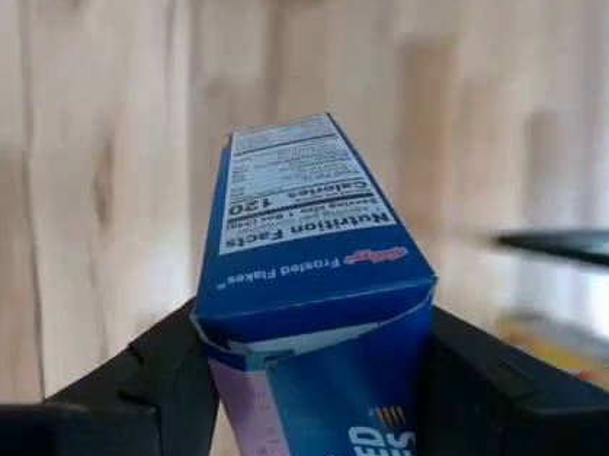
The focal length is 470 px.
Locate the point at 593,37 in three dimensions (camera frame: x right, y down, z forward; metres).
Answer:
(0.197, -0.131, 0.338)

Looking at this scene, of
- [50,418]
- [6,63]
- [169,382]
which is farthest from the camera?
[6,63]

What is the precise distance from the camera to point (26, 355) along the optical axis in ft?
0.887

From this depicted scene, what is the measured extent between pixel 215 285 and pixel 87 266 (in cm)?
22.6

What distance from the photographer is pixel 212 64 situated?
28.0 centimetres

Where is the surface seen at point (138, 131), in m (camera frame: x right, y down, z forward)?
(-0.100, -0.058, 0.273)

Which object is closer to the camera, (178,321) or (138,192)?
(178,321)

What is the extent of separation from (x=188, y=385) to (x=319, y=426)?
0.025 metres

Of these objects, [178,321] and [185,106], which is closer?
[178,321]

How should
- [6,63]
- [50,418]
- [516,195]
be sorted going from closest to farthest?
1. [50,418]
2. [6,63]
3. [516,195]

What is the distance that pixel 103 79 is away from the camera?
10.46 inches

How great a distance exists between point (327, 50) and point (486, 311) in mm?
207

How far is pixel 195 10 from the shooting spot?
0.900 ft

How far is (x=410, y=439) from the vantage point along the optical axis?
8.5 cm

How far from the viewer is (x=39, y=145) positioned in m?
0.261

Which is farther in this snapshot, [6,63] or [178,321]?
[6,63]

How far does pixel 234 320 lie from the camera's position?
2.89 inches

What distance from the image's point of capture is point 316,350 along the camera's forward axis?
0.076 meters

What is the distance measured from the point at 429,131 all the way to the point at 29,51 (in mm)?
250

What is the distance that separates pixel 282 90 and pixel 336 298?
23.9 cm

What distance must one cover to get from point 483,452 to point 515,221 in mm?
298

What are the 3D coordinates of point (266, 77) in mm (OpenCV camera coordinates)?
(-24, -93, 288)

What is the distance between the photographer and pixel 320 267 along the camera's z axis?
7.9cm
